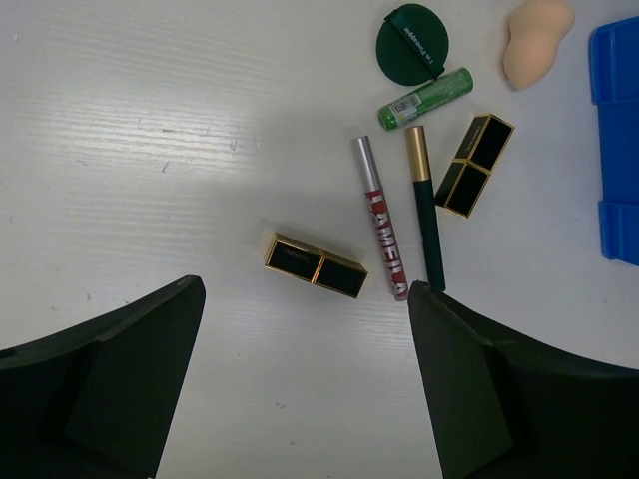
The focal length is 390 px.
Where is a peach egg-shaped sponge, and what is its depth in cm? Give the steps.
Location: (540, 24)
Opposite edges: (510, 29), (557, 52)
Apparent span = √((557 − 510)² + (52 − 29)²) = 52 px
Physical span ≈ 3.5 cm
Distance = focal length × physical span / apparent span = 390 × 3.5 / 52 = 26.2 cm
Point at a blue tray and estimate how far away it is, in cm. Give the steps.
Location: (613, 42)
Opposite edges: (614, 23), (614, 258)
Apparent span = 258 − 23 = 235 px
Physical span ≈ 18.1 cm
Distance = focal length × physical span / apparent span = 390 × 18.1 / 235 = 30.0 cm
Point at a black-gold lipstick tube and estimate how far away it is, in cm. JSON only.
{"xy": [415, 139], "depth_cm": 28.2}
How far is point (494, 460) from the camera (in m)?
0.077
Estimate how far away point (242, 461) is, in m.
0.337
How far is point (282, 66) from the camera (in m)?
0.267
